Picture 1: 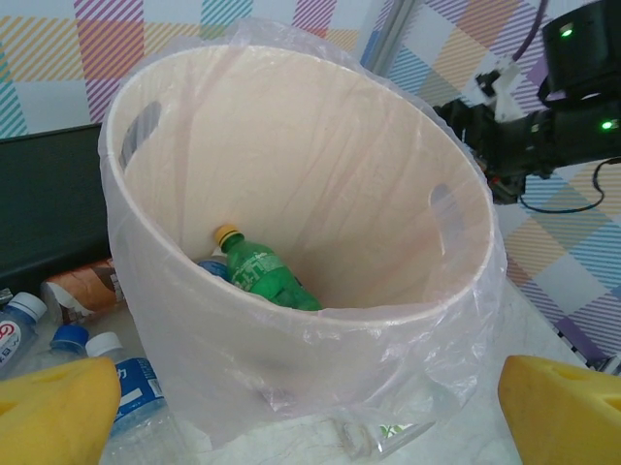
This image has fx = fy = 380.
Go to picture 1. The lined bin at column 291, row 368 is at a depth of 17.4 centimetres.
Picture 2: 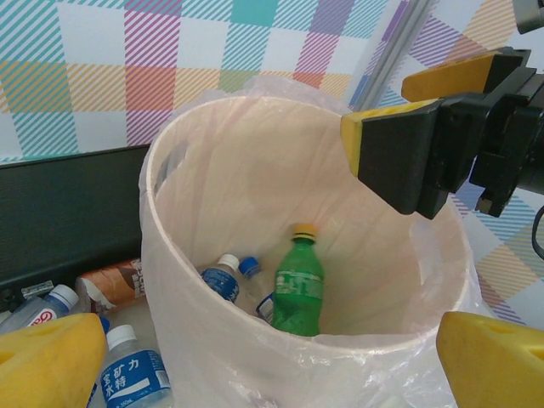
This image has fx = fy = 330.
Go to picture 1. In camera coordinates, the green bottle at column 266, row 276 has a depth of 41.0 centimetres.
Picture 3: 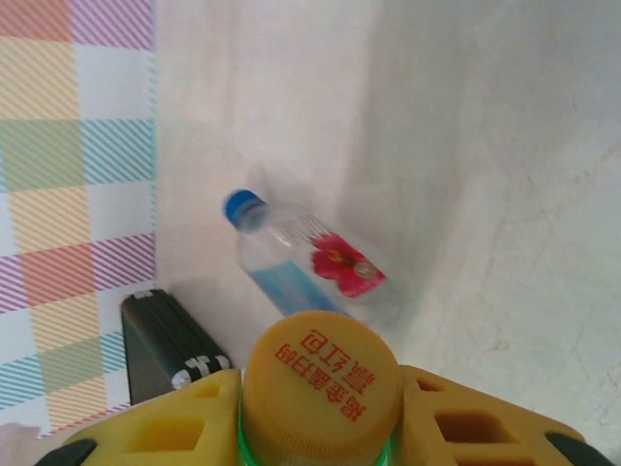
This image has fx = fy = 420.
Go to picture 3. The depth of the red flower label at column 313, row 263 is 25.5 centimetres.
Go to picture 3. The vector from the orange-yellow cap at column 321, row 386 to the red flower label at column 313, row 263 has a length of 18.2 centimetres.
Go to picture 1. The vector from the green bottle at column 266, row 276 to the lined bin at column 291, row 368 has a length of 23.8 centimetres.
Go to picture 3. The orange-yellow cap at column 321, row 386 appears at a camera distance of 7.4 centimetres.
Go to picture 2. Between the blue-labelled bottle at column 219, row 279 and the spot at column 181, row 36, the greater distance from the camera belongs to the spot at column 181, row 36.
